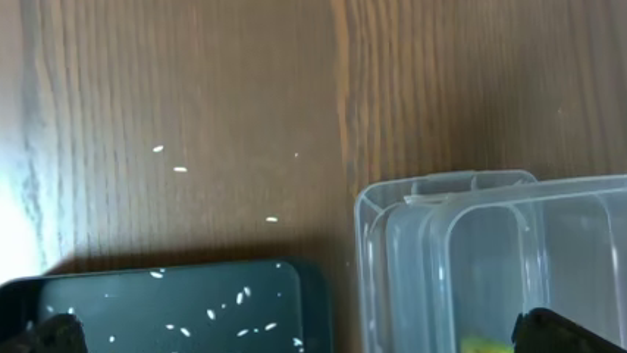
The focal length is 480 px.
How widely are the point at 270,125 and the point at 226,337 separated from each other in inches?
5.48

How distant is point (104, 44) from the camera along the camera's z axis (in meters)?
0.289

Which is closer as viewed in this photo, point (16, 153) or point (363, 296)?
point (16, 153)

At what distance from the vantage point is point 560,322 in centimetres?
8.7

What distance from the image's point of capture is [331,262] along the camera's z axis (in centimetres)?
32.2

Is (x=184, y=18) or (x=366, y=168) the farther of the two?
(x=366, y=168)

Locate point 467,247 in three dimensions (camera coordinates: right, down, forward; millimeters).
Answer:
(110, 51, 345)

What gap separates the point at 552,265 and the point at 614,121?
0.124 metres

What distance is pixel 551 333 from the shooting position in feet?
0.278

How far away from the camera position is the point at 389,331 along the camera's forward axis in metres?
0.328

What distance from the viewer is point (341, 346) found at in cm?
32.3

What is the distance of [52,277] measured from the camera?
0.888ft

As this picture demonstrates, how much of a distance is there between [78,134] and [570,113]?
35.0 centimetres

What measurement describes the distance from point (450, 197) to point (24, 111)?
0.279 metres

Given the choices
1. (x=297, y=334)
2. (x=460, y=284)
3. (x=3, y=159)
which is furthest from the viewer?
(x=460, y=284)

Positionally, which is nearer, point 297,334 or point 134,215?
point 134,215

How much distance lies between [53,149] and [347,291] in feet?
0.681

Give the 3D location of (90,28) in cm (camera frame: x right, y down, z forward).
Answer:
(-13.8, -9.1, 28.7)

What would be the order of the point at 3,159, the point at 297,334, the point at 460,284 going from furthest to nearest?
the point at 460,284
the point at 297,334
the point at 3,159

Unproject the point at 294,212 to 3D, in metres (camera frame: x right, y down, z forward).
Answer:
(-0.013, 0.024, 0.317)

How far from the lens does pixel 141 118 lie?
0.294 metres

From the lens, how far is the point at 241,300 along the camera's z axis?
0.307 m

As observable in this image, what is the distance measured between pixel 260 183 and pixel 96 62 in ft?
0.415
